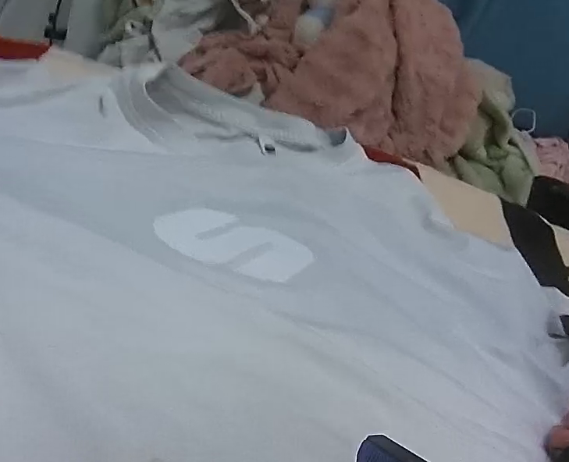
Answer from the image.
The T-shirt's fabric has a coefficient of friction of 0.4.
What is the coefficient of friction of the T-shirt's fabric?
0.4

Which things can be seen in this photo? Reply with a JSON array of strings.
["light-coloured T-shirt", "fluffy pink fabric", "pale green fabric", "blue background surface", "dark object at the bottom edge"]

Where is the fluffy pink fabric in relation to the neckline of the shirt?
behind the neckline

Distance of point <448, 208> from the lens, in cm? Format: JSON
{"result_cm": 58.3}

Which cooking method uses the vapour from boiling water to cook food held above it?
steaming

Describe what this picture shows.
A pale T-shirt with a white logo on its chest is spread out flat, with a pile of soft pink, green and grey fabrics behind it.

